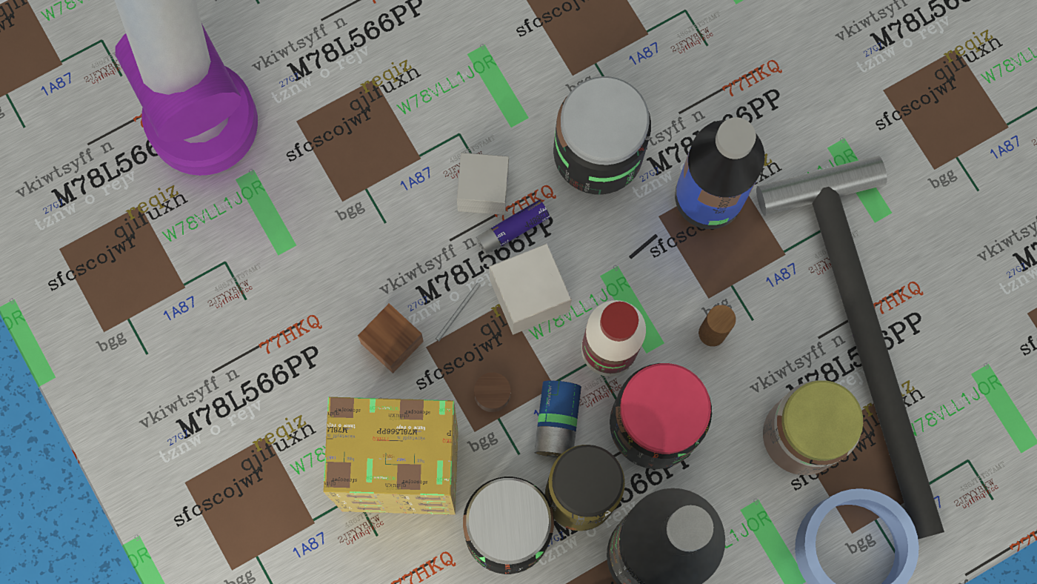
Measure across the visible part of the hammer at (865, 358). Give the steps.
Real size ≈ 26.5 cm
Edges: (818, 170), (894, 470)
Apparent size = sqrt((894 - 818)^2 + (470 - 170)^2) = 309 px
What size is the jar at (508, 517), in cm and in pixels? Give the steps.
Real size ≈ 7.7 cm
Edges: (508, 476), (508, 573)
Apparent size = 573 - 476 = 97 px
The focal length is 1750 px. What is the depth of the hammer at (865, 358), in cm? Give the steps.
Distance = focal length * real size / apparent size = 1750 * 26.5 / 309 = 150.1 cm
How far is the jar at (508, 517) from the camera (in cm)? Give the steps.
Distance = focal length * real size / apparent size = 1750 * 7.7 / 97 = 138.9 cm
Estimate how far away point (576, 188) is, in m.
1.535
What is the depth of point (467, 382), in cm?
150.5
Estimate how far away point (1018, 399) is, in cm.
150.8
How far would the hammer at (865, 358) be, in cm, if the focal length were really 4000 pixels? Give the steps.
Distance = focal length * real size / apparent size = 4000 * 26.5 / 309 = 343.0 cm
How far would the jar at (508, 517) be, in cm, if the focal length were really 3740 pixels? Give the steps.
Distance = focal length * real size / apparent size = 3740 * 7.7 / 97 = 296.9 cm
